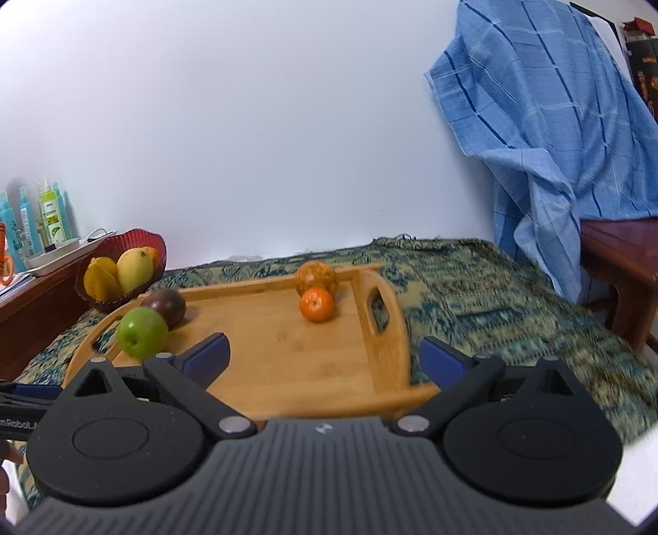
- the blue checked cloth at pixel (543,136) camera distance: 16.9 inches
- distance from camera to the larger mottled orange at pixel (317,277): 13.7 inches
- the red bowl at pixel (158,247) depth estimate: 22.3 inches
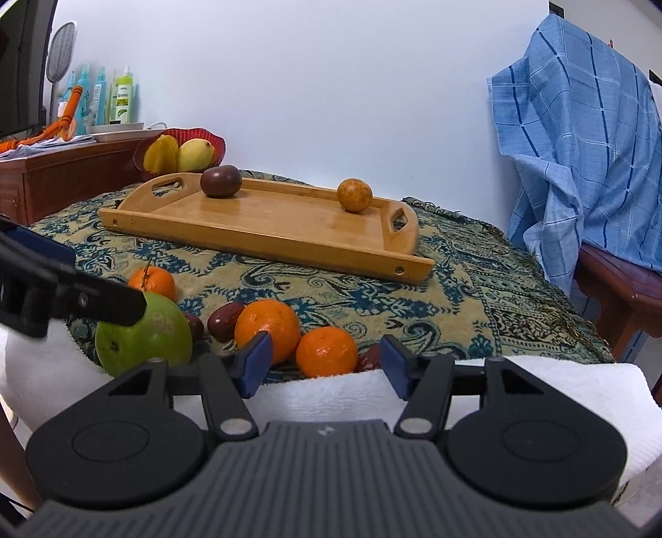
- the small orange at pixel (326,352) camera distance: 6.6 inches
- distance from camera to point (408,121): 27.5 inches
- the date at pixel (370,358) depth estimate: 6.9 inches
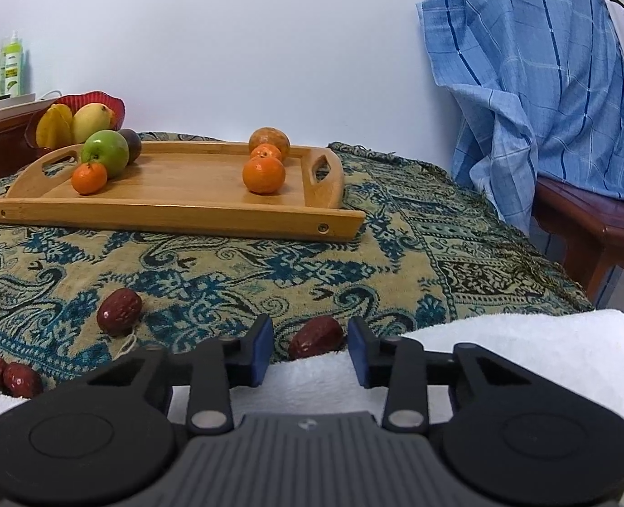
- point (63,79) camera distance: 24.4 inches
- distance from camera to the white towel at pixel (517,342): 6.5 inches
- point (259,222) depth estimate: 9.9 inches
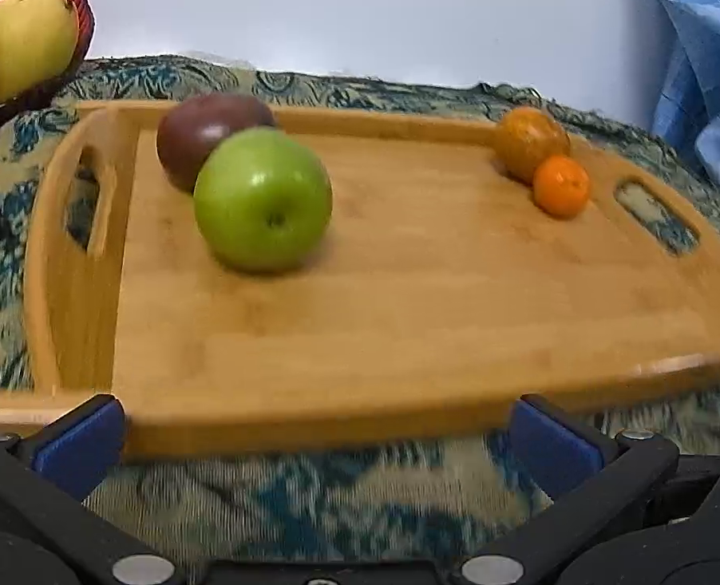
- the wooden tray at pixel (405,310) camera distance: 9.9 inches
- distance from camera to the green apple at pixel (263,200): 8.9 inches
- the small orange mandarin at pixel (560,184) depth estimate: 13.3 inches
